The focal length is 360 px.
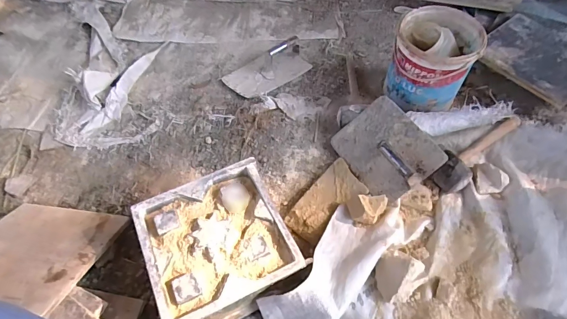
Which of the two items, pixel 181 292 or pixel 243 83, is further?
pixel 243 83

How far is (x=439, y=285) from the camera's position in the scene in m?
0.645

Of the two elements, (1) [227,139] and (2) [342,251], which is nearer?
(2) [342,251]

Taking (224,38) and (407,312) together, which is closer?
(407,312)

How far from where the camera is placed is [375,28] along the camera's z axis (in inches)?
43.43

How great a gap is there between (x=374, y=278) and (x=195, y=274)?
0.324 meters

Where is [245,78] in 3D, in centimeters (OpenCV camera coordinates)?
(-10.5, -22.6, 99.4)

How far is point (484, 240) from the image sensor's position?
0.706 metres

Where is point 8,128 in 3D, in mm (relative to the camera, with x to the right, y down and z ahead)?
(-702, -80, 916)

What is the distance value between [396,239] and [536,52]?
24.81 inches

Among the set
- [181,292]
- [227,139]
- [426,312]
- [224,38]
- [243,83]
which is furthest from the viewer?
[224,38]

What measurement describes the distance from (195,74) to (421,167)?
662 mm

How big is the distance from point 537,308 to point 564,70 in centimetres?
58.2

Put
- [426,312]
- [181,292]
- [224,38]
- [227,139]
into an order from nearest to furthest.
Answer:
[181,292]
[426,312]
[227,139]
[224,38]

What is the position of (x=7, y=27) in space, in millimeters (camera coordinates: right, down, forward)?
(-917, -438, 1192)

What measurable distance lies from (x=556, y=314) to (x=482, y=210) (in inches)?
8.31

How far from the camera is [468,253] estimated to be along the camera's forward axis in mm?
695

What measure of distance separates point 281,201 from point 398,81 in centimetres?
39.7

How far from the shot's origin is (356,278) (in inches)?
23.79

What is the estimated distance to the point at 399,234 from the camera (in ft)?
2.280

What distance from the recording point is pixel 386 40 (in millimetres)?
1063

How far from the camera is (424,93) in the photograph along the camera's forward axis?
827mm

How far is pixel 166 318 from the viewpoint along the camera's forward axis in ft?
1.724
